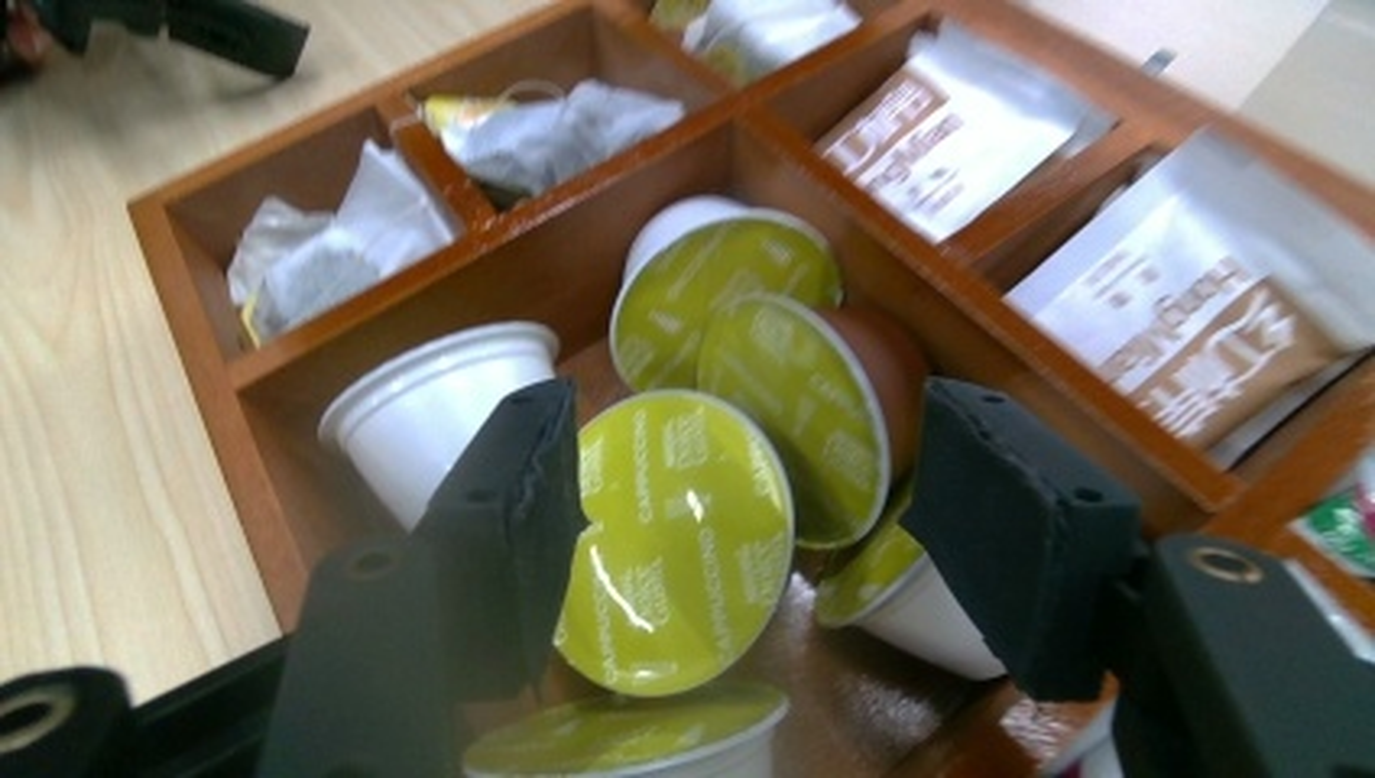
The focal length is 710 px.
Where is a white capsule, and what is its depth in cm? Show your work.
Location: (439, 416)
Edges: (360, 477), (504, 323)
Apparent size = sqrt((504 - 360)**2 + (477 - 323)**2) = 211 px
Physical size ~ 4.2 cm
Depth = focal length * physical size / apparent size = 710 * 4.2 / 211 = 14.1 cm
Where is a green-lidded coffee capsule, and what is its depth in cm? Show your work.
Location: (676, 542)
Edges: (659, 696), (698, 394)
Apparent size = sqrt((698 - 659)**2 + (696 - 394)**2) = 305 px
Physical size ~ 5.3 cm
Depth = focal length * physical size / apparent size = 710 * 5.3 / 305 = 12.3 cm
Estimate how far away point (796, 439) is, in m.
0.14
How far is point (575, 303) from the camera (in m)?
0.18
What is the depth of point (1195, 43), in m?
0.24
